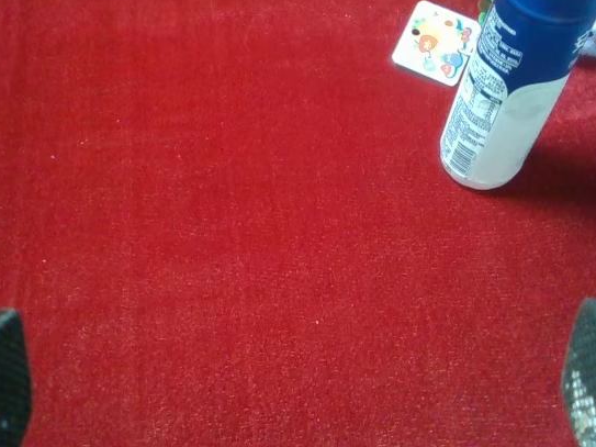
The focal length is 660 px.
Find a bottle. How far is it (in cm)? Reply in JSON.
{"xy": [512, 64], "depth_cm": 32.4}
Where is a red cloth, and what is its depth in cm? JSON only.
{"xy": [194, 196], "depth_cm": 41.8}
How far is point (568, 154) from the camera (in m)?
0.431
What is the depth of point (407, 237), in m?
0.402
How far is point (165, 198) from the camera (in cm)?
41.7
